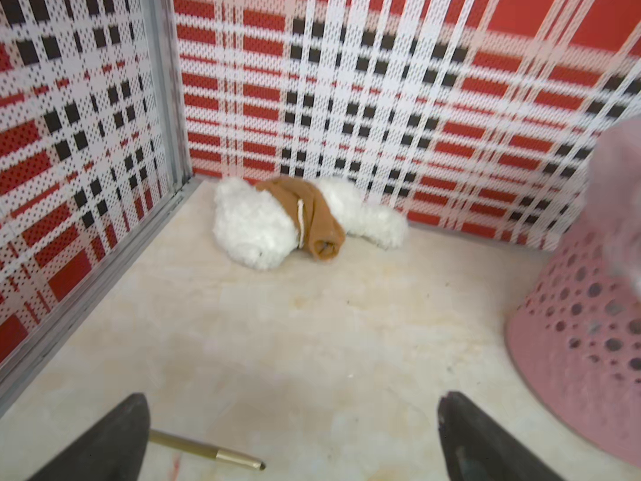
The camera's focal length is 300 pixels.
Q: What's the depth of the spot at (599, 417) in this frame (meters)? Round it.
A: 0.32 meters
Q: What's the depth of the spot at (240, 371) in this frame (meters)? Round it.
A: 0.32 meters
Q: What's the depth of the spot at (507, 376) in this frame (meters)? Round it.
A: 0.39 meters
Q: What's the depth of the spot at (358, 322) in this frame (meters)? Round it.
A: 0.40 meters
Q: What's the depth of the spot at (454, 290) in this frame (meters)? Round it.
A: 0.48 meters
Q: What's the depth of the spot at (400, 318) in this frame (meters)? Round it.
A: 0.42 meters
